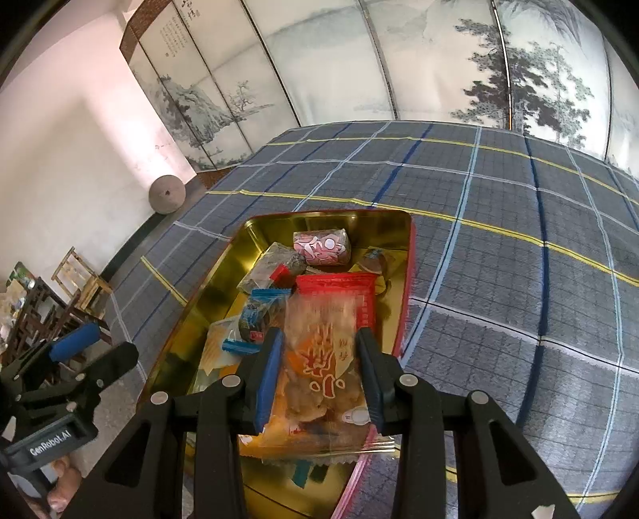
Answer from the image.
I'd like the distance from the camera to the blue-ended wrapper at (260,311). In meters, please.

The blue-ended wrapper at (260,311) has a depth from the camera of 0.175 m.

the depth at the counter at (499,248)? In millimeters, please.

In this image, the depth of the counter at (499,248) is roughly 187 mm.

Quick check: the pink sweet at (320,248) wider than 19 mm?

Yes

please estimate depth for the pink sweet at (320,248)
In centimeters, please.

The distance between the lens and the pink sweet at (320,248) is 21.7 cm.

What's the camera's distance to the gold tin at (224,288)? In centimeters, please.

The gold tin at (224,288) is at a depth of 23.5 cm.

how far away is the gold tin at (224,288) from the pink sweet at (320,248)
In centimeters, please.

The vector from the pink sweet at (320,248) to the gold tin at (224,288) has a length of 10.5 cm.

